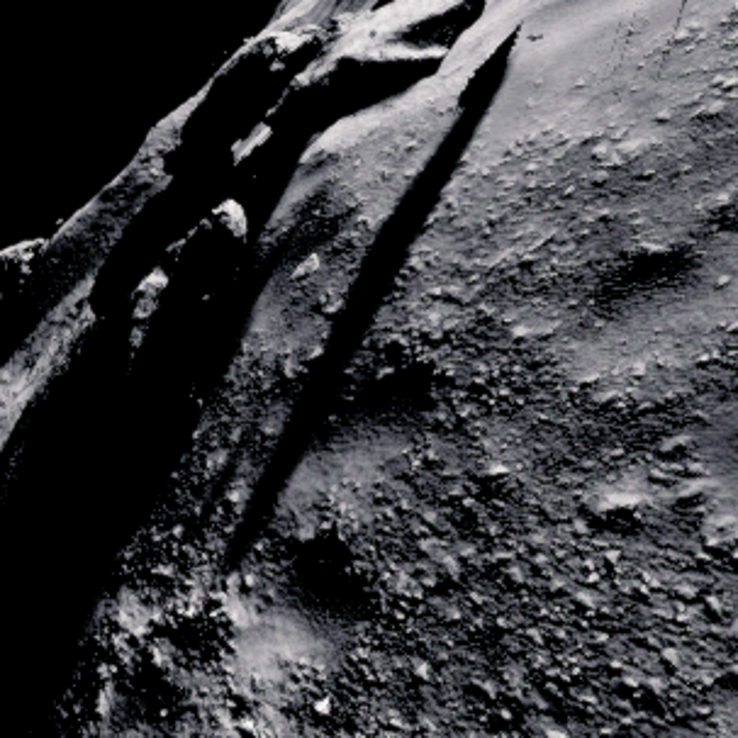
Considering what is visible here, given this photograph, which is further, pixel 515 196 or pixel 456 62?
pixel 456 62

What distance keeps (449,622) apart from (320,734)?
0.74m

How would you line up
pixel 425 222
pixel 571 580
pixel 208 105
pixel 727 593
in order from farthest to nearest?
pixel 208 105, pixel 425 222, pixel 571 580, pixel 727 593

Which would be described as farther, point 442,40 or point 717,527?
point 442,40

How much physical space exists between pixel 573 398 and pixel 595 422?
0.17 meters

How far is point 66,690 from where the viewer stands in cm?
452

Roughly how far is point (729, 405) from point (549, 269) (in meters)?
1.24

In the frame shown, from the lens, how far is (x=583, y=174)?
4209mm

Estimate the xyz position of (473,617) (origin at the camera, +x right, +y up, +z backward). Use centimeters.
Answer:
(39, -98, -321)

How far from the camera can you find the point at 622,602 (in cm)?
286

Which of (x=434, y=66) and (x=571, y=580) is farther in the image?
(x=434, y=66)

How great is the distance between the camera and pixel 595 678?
2781mm

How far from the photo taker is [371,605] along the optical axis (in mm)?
3597

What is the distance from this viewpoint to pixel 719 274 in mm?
3333

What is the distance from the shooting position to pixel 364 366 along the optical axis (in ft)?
15.1

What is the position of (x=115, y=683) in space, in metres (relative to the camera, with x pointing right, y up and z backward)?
(-1.46, -1.80, -4.31)

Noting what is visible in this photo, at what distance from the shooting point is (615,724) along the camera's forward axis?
2662 mm

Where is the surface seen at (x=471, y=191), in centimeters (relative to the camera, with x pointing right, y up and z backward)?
(58, 108, -484)

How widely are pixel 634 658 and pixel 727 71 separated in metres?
2.73

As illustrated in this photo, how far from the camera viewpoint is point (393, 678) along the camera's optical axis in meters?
3.31

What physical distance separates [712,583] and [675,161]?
6.56ft

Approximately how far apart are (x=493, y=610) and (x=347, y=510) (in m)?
1.08

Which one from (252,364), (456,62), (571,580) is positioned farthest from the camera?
(456,62)
